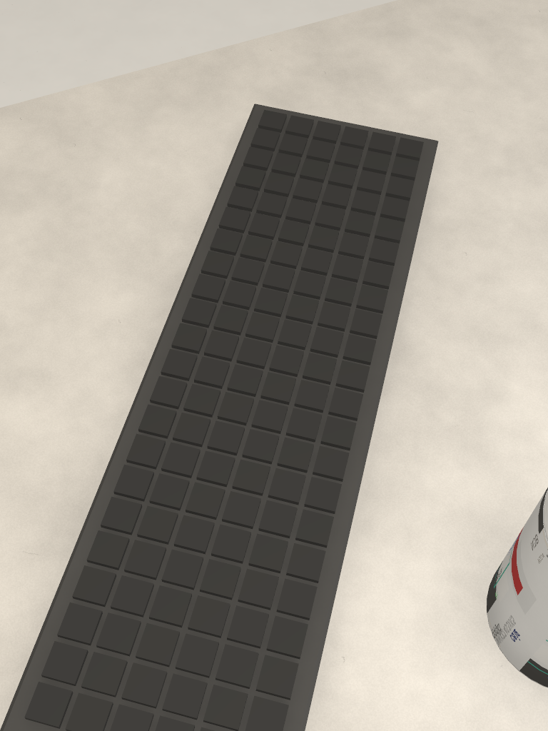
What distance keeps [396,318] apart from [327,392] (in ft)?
0.23

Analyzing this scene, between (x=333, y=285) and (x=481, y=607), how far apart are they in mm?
202

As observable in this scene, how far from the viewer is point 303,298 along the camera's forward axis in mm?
547

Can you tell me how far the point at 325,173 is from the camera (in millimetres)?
607

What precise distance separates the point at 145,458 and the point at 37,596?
0.09 metres

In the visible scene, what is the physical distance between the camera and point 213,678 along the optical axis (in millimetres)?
425

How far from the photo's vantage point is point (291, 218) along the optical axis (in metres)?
0.58

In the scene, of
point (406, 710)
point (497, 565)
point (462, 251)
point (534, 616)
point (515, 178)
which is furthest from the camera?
point (515, 178)

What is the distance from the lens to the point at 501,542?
1.585 ft

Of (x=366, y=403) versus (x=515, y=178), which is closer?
(x=366, y=403)

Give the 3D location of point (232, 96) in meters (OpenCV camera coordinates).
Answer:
(-0.030, -0.193, 0.671)

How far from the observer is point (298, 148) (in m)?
0.62

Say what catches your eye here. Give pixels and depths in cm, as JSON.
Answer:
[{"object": "keyboard", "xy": [240, 448], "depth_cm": 49.2}]

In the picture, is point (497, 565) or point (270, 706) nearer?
point (270, 706)

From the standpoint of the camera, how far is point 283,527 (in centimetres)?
46.5

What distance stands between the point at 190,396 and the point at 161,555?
9.2 cm

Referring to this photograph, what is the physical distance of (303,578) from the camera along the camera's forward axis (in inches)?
17.79

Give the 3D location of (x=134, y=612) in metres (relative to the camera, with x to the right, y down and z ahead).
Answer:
(-0.065, 0.116, 0.437)
